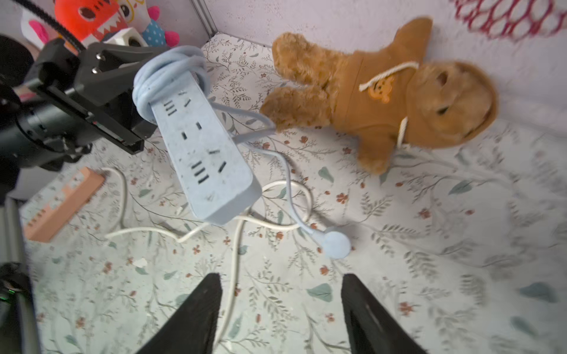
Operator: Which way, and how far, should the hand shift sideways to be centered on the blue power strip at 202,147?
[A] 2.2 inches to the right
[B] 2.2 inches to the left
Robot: B
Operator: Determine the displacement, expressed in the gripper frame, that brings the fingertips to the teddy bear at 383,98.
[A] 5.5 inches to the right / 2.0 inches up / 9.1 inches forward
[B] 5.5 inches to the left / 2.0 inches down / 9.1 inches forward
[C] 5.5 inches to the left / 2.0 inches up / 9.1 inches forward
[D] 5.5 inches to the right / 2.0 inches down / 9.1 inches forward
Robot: A
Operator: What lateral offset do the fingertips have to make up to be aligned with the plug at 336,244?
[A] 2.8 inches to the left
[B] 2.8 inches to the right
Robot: B
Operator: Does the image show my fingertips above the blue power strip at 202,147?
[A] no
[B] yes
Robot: A
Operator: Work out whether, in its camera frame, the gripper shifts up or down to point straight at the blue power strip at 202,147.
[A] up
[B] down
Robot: A
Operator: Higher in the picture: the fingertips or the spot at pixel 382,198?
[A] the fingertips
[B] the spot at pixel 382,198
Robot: B
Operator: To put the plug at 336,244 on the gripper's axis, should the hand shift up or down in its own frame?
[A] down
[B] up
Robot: A
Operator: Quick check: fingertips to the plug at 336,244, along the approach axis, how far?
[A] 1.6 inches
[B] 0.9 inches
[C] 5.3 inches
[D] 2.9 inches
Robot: C
